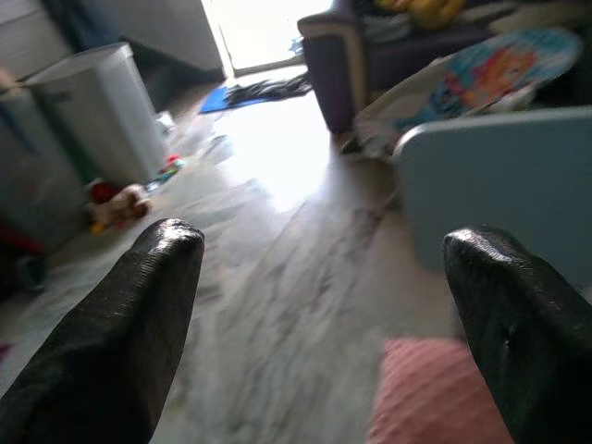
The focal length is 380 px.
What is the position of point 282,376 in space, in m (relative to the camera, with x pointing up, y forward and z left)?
(-0.362, 0.889, 0.042)

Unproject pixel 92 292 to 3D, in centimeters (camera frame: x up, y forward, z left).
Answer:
(-1.3, 7.0, 3.9)

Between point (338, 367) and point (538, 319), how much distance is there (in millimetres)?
875

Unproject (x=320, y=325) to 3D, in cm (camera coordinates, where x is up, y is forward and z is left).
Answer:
(-26.3, 96.4, -5.0)

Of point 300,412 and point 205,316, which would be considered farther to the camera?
point 205,316

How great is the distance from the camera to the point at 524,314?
2.61 inches

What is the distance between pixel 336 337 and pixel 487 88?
2.954 ft

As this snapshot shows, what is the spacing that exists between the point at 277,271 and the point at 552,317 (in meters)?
1.087

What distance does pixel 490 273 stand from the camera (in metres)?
0.079

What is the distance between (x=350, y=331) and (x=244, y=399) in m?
0.293

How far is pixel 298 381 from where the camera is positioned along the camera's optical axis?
34.37 inches

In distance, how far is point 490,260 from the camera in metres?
0.081

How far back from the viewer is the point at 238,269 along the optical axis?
1.179 m

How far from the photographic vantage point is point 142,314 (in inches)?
2.59

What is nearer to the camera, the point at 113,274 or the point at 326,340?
the point at 113,274

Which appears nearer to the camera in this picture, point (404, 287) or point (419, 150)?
point (419, 150)

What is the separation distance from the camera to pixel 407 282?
0.997 m

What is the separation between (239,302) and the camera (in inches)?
42.51

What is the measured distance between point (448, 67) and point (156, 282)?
56.63 inches

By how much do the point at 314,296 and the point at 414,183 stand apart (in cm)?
68.4

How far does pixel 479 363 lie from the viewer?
84 mm

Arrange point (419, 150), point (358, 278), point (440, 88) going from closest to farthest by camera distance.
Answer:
point (419, 150), point (358, 278), point (440, 88)

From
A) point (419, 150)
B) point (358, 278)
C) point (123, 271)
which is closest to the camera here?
point (123, 271)
